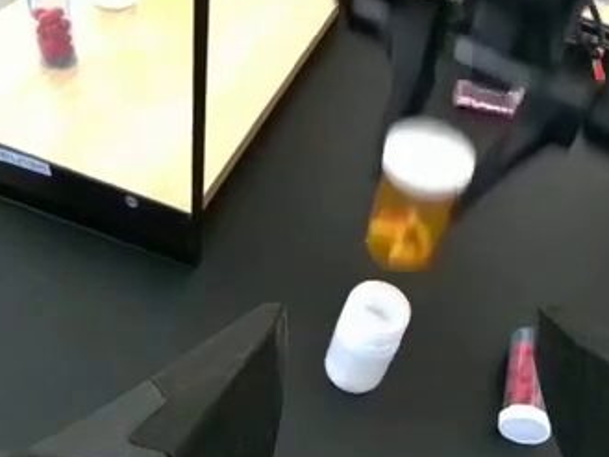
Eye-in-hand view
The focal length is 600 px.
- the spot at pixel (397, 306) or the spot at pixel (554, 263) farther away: spot at pixel (554, 263)
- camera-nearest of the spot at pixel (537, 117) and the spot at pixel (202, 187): spot at pixel (537, 117)
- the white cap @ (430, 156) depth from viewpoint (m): 0.287
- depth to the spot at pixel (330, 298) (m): 0.363
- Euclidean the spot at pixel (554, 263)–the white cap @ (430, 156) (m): 0.177
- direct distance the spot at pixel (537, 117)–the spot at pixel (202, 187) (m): 0.171
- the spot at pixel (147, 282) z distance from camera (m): 0.353
